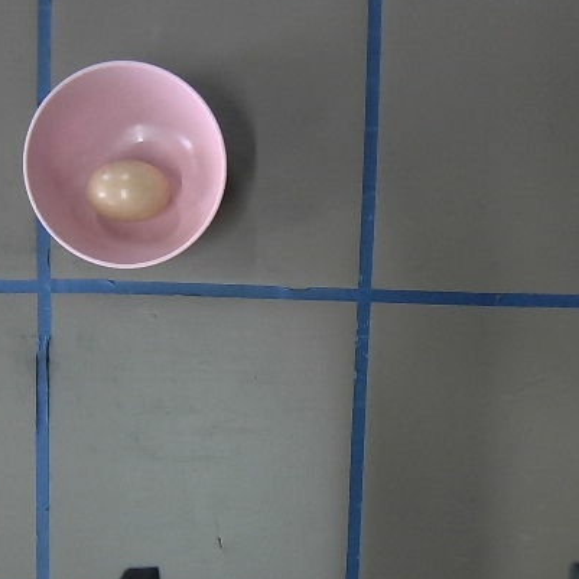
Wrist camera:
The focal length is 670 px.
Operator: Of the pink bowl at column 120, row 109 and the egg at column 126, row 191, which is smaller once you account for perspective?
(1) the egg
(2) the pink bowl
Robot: 1
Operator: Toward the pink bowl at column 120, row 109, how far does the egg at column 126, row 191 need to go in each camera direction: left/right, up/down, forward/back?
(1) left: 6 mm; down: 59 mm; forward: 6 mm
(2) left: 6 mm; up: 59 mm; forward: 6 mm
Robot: 2
